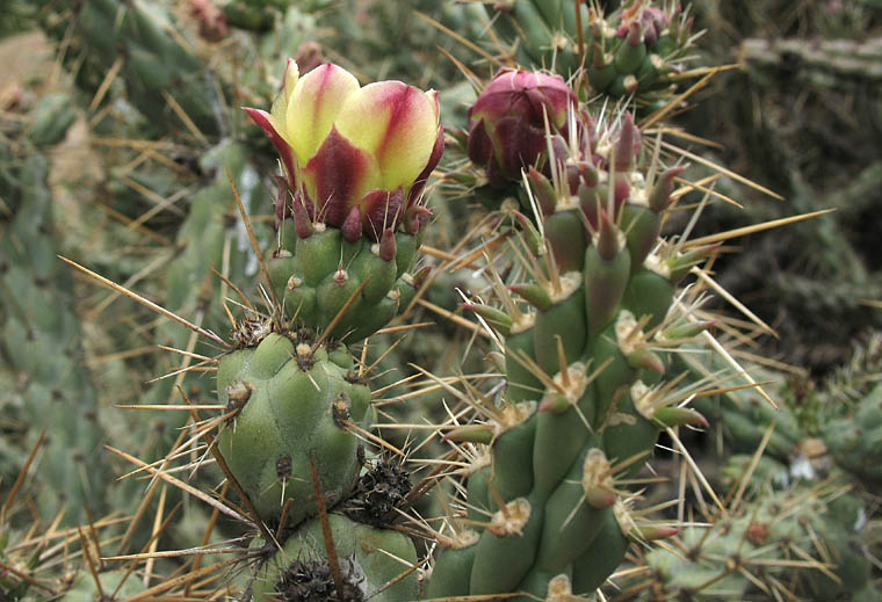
**By how much does the camera's distance to the point at [640, 44] exceed its distance to the flower petal at pixel [392, 129]? Answer in cm.**
7.8 cm

**How much distance separates the camera from the red petal at pixel [339, 178]? Answer in cm.**
24.6 cm

**If I'm looking through this camera, how far away is the green cactus stem segment at pixel [289, 423]? Answer in cm.**
25.0 cm

**Need depth of the point at [548, 369] from the camera. Answer in cm.**
22.9 cm

**Looking at this photo, what's the depth of the point at [534, 120]? Answer in cm.**
27.8 cm

